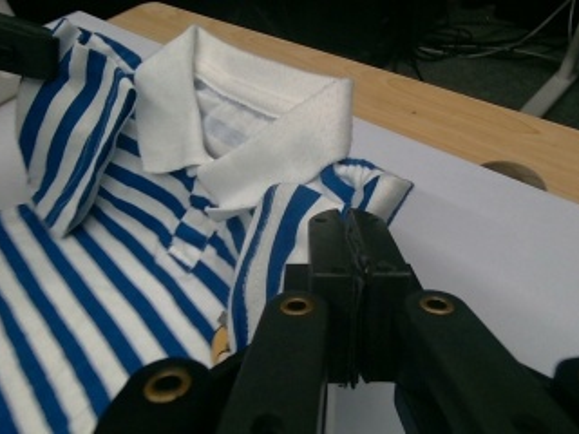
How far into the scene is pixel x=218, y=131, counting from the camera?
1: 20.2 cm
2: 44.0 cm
1
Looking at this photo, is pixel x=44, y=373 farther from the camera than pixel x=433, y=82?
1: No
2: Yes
1
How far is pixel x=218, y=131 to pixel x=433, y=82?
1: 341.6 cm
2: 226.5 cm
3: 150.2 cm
3
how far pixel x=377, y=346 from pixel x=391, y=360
0.4 cm.
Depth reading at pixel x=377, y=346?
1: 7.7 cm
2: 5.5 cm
1
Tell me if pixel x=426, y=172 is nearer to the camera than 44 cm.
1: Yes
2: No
1
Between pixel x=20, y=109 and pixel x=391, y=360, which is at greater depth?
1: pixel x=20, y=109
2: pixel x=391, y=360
1
